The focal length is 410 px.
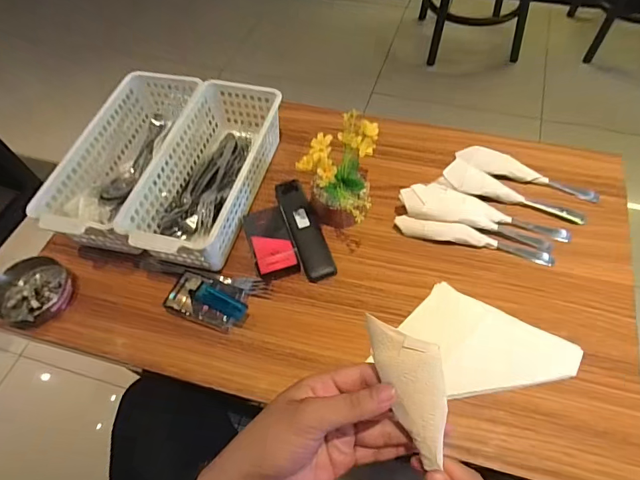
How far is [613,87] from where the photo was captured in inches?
54.34

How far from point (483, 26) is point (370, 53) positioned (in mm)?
561

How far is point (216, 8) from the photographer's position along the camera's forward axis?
2262 mm

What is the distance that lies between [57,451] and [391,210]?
109.9 cm

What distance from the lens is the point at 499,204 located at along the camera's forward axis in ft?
1.871

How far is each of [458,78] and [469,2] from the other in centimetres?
27.8

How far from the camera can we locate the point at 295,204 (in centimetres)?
59.5

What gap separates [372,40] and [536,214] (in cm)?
157.9

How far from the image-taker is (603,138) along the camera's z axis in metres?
1.407

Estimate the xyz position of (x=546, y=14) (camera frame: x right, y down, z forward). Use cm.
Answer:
(88.8, -87.2, 159.7)

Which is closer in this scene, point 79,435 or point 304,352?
point 304,352

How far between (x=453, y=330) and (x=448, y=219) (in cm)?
14.9

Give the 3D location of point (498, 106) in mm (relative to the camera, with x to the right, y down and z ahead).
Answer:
(702, -519, 1594)

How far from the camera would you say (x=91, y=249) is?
1.980 ft

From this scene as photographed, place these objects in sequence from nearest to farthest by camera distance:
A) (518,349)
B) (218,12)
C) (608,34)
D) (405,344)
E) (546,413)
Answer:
(405,344)
(546,413)
(518,349)
(608,34)
(218,12)

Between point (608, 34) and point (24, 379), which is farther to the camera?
point (608, 34)

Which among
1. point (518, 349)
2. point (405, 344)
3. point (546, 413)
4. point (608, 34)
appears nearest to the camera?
point (405, 344)

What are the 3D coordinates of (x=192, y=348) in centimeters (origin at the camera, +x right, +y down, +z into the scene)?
(-15.3, 13.4, 50.2)

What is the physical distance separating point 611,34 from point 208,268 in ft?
5.195

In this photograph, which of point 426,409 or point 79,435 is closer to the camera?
point 426,409

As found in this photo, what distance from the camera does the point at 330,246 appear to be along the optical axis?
1.866 ft

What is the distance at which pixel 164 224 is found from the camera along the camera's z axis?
587 millimetres

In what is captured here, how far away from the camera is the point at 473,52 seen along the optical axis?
60.81 inches
